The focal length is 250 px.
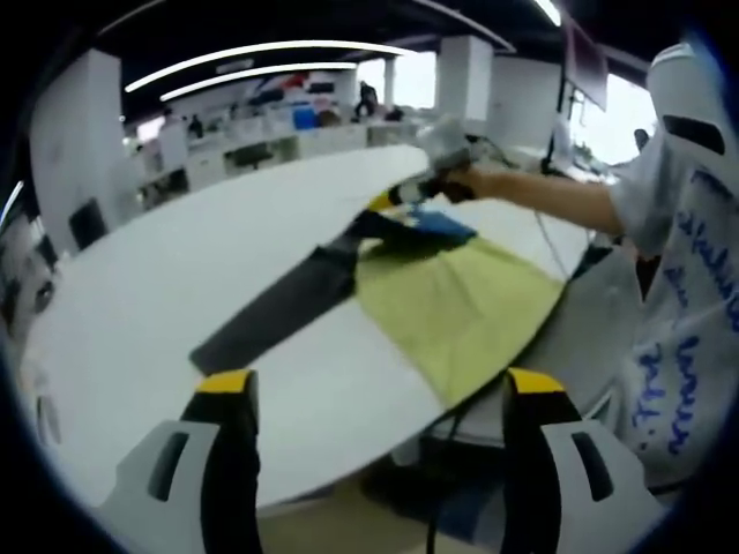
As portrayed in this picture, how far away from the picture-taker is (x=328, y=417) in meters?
0.25

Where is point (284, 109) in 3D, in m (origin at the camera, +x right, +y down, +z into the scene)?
(-0.948, -1.637, 1.968)

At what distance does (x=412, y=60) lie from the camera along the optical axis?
13.696 feet

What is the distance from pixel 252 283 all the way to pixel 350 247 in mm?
210

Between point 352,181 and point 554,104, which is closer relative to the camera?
point 352,181

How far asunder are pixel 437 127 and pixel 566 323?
400mm

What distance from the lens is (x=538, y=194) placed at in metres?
0.29

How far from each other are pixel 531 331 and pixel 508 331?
4.5 cm

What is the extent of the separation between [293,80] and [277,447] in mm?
6950

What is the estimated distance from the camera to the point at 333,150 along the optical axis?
93.84 inches

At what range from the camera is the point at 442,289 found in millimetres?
414

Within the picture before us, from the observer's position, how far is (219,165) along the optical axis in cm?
180.8

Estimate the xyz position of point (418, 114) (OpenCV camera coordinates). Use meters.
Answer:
(0.562, -2.167, 2.897)

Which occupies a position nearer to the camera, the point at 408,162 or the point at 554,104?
the point at 408,162

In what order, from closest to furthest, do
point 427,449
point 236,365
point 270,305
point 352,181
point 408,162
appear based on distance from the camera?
1. point 427,449
2. point 236,365
3. point 270,305
4. point 352,181
5. point 408,162

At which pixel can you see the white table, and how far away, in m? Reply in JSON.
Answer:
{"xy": [172, 277], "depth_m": 0.417}

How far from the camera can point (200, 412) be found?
0.211 feet

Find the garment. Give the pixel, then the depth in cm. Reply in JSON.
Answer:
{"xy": [450, 301], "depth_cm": 39.1}

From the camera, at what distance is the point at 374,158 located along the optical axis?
43.30 inches
